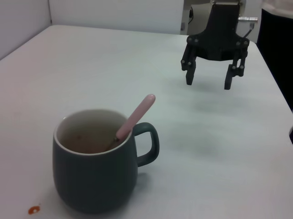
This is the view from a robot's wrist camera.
1. Camera distance of the surface at column 58, row 147?
Around 0.260 m.
2. Next, the distance between the cup at column 98, row 169 and the surface at column 214, row 176.
Around 0.160 m.
3. What distance is the surface at column 115, row 77 from the camera at?
Around 0.564 m.
4. Which is nearer in depth, the surface at column 135, row 31 or the cup at column 98, row 169?
The cup at column 98, row 169.
5. depth from camera for the surface at column 195, row 15
Around 1.809 m.
6. which is deeper the surface at column 229, row 164 or the surface at column 15, row 120
The surface at column 15, row 120.
7. Length of the straight line joining the surface at column 115, row 77 and the surface at column 58, row 147?
Around 0.321 m.
